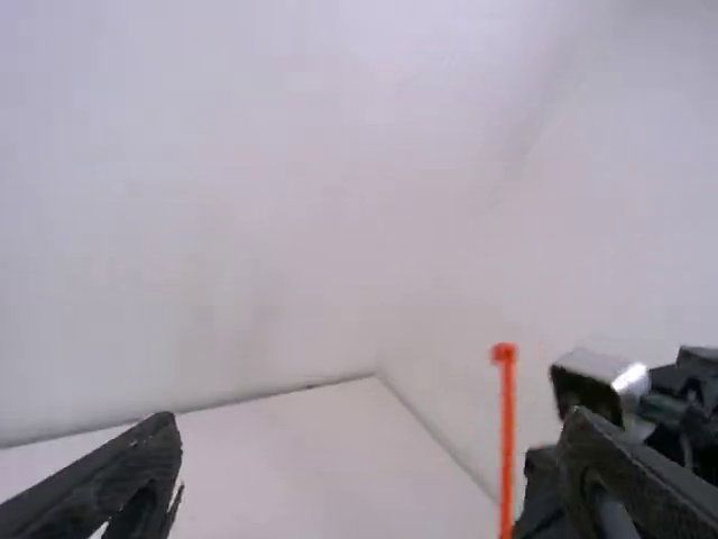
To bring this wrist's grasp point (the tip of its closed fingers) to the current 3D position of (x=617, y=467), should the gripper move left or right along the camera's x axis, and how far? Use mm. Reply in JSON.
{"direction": "right", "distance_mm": 41}

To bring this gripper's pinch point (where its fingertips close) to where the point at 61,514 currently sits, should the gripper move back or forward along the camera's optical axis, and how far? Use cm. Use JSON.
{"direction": "back", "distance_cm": 3.5}

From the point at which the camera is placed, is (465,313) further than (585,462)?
Yes

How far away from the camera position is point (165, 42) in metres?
0.381

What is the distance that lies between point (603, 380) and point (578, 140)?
32.27 inches

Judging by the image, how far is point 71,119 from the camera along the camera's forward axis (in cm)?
36.6

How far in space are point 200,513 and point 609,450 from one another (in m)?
0.585

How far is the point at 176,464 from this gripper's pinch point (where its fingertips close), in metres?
0.043

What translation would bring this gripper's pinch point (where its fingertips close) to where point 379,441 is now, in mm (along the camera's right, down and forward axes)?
(22, 304, 785)

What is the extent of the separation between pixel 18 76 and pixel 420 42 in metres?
0.446

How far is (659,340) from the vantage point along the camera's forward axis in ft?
2.588

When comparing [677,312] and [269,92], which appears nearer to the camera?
[269,92]

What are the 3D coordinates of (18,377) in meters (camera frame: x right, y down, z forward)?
(-0.371, 0.110, 0.459)

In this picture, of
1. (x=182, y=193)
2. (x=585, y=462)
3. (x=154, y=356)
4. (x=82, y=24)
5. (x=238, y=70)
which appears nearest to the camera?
(x=585, y=462)

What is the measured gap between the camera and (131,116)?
15.64 inches

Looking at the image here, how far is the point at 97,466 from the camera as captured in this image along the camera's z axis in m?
0.068

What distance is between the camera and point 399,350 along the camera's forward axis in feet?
3.579

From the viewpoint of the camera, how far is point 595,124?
876mm

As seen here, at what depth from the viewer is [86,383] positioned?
1.717ft

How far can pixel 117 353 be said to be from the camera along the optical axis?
1.740 ft

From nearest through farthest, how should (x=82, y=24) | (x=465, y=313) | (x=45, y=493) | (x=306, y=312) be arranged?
(x=45, y=493), (x=82, y=24), (x=306, y=312), (x=465, y=313)

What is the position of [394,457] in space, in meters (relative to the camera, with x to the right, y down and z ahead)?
(0.050, 0.363, 0.862)

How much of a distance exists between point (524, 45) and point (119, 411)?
837mm

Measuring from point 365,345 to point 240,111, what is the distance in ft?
2.006

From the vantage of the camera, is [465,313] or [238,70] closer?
[238,70]

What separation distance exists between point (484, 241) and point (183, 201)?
69.2 cm

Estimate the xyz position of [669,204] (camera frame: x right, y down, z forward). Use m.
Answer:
(0.551, -0.126, 0.796)
